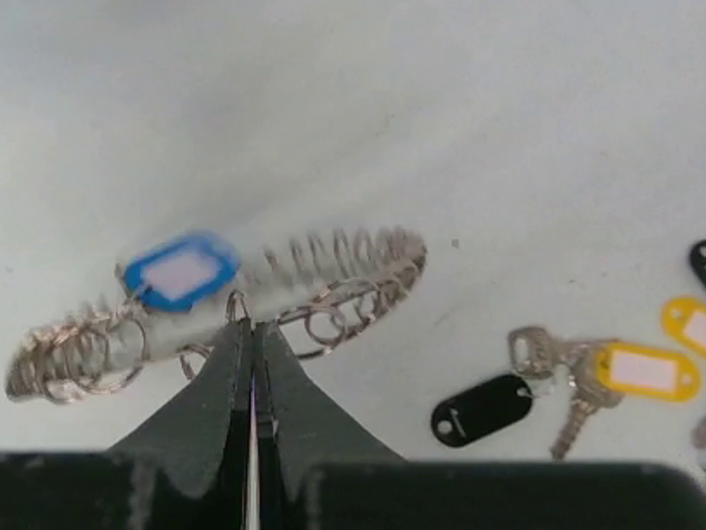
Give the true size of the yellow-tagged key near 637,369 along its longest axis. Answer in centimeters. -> It's about 4.9 centimeters long.
